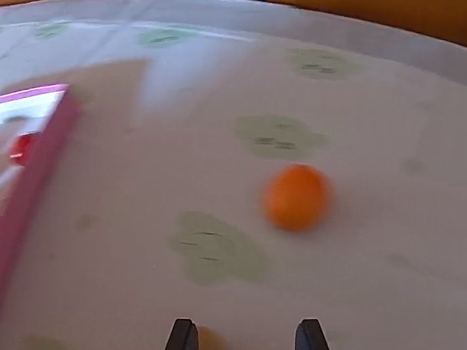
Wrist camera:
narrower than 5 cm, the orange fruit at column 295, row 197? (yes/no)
yes
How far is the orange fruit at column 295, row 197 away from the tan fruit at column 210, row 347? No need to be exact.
9 cm
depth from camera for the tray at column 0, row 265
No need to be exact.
23 cm
